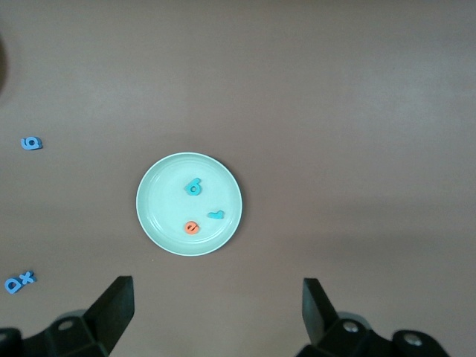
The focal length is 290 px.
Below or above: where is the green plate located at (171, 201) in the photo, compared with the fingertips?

above

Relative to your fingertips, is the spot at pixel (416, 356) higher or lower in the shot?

lower

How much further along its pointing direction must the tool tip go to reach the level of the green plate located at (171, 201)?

roughly 39.3 cm

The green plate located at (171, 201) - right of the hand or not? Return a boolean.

false

